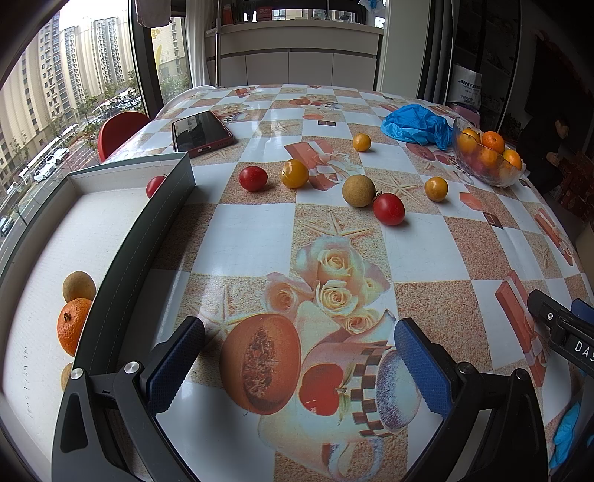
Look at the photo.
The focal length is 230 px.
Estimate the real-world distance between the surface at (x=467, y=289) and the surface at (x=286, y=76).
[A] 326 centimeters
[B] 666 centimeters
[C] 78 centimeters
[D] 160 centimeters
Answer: [D]
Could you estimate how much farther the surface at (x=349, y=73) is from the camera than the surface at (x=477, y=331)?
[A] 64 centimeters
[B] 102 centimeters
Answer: [B]
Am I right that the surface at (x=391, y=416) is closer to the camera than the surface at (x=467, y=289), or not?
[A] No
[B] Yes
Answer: [B]
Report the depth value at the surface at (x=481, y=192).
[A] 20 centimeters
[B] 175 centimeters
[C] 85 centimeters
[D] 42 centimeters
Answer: [A]
